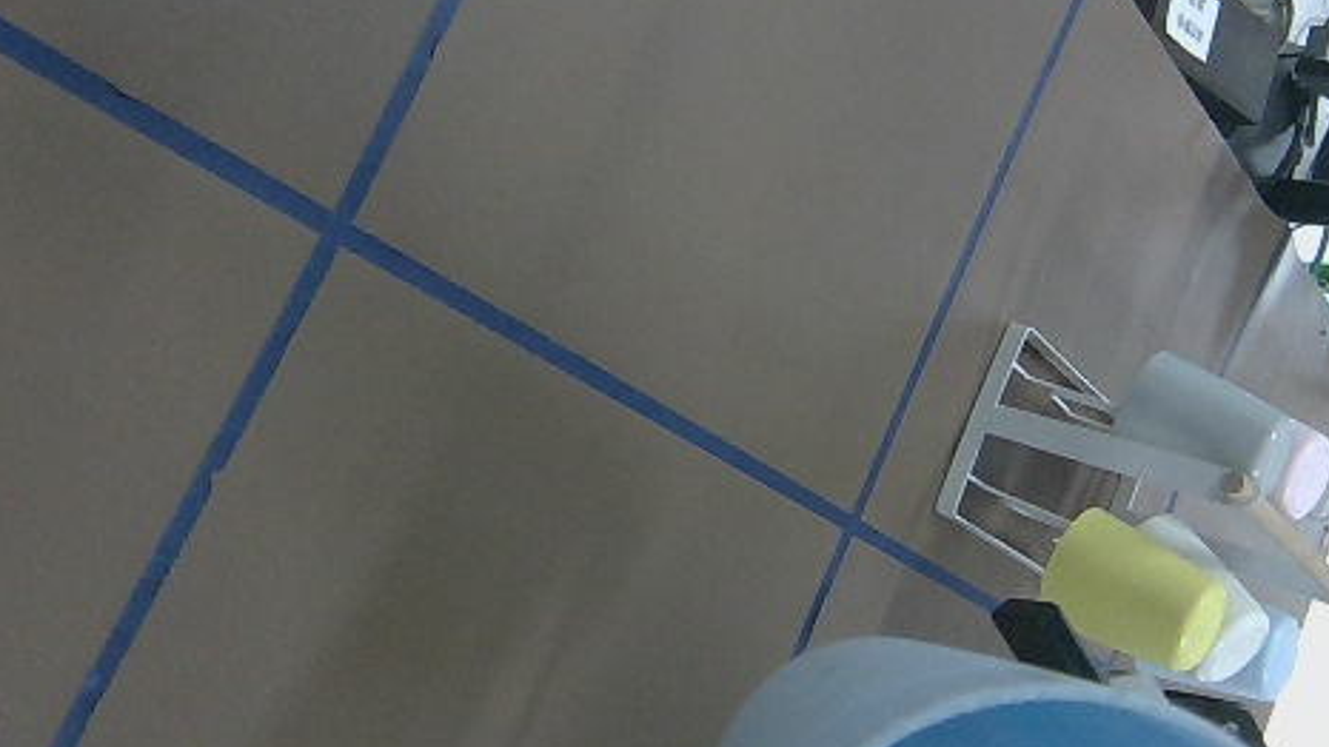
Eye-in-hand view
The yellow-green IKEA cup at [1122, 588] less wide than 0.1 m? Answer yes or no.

Yes

